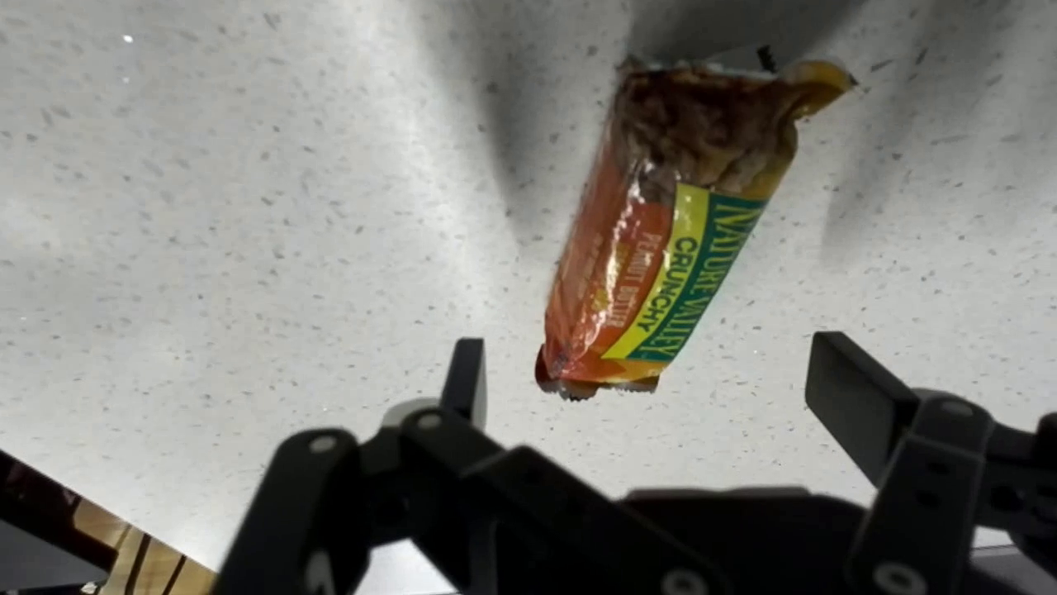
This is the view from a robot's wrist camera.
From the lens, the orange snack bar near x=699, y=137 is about 0.13 meters away.
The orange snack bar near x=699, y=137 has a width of 0.04 meters.
